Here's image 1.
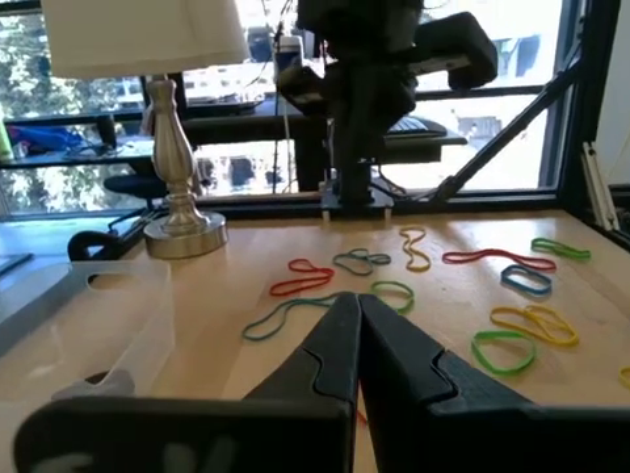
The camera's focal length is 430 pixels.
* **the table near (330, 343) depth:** 76 millimeters.
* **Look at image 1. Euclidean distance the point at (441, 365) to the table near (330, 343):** 19 millimeters.
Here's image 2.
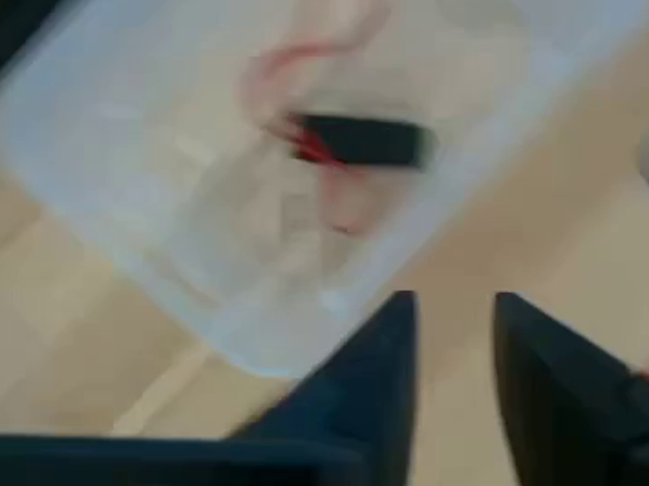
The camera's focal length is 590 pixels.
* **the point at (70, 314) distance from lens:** 286 millimeters.
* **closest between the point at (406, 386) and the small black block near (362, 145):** The point at (406, 386).
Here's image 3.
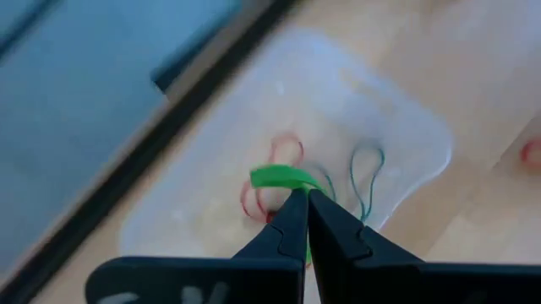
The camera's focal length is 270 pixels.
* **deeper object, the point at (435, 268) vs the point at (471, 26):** The point at (471, 26).
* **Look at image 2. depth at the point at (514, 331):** 85 millimeters.
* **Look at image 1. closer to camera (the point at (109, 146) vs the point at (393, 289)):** The point at (393, 289).
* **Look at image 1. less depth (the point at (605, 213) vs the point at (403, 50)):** The point at (403, 50).
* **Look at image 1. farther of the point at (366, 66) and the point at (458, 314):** The point at (458, 314).
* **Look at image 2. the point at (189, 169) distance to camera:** 275 millimeters.
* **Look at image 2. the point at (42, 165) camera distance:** 280 millimeters.
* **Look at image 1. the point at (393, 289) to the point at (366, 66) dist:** 260 millimeters.
